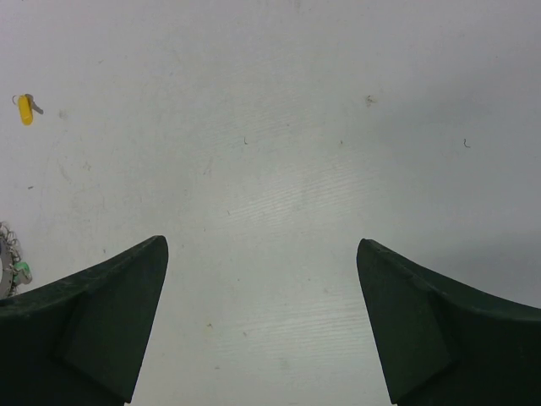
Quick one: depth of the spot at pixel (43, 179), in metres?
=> That's 0.514 m.
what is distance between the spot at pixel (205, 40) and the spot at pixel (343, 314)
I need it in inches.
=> Looks like 14.3 in.
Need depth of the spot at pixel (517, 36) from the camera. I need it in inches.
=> 11.6 in.
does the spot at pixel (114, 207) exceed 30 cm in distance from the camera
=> yes
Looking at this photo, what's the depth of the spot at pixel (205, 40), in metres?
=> The camera is 0.416 m from the spot at pixel (205, 40).
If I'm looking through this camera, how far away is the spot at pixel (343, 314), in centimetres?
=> 34.3 cm, roughly.
